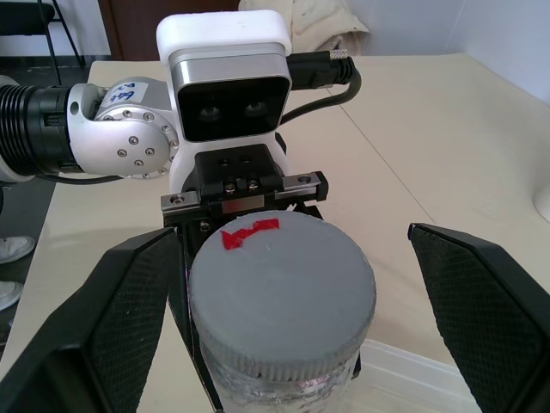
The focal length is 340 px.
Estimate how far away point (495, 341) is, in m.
0.066
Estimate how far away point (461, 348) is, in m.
0.077
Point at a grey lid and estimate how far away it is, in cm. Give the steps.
Pixel: (284, 301)
Edges: (191, 295), (375, 295)
Size in pixels = 375 - 191 = 184 px
True size ≈ 4.4 cm
Distance from the camera = focal length · true size / size in pixels = 340 · 4.4 / 184 = 8.1 cm
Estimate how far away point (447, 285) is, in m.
0.083
